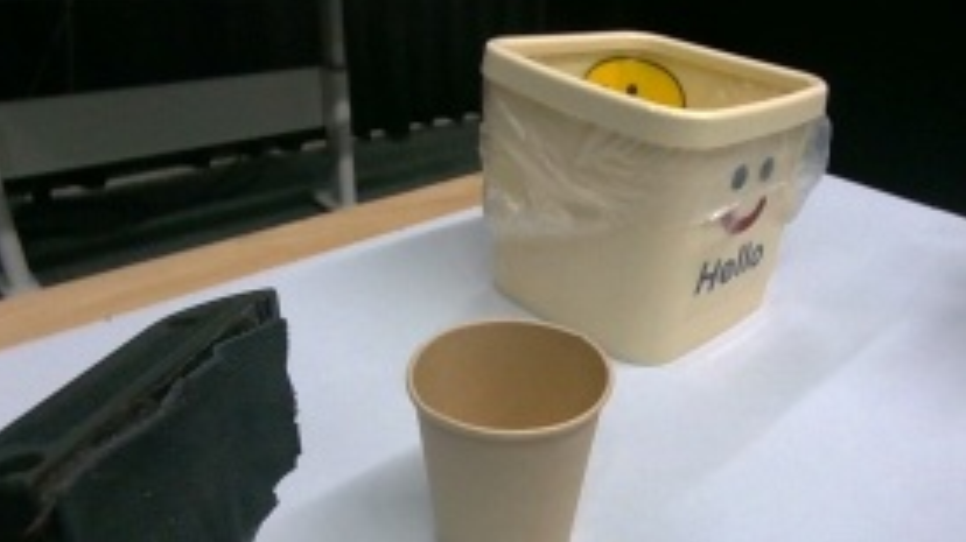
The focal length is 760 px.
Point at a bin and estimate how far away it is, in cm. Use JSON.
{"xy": [649, 134], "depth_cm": 36.5}
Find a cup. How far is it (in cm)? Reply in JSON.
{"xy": [505, 375], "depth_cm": 31.2}
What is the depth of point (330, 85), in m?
1.947
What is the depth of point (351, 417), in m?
0.370
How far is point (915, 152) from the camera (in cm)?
90.7
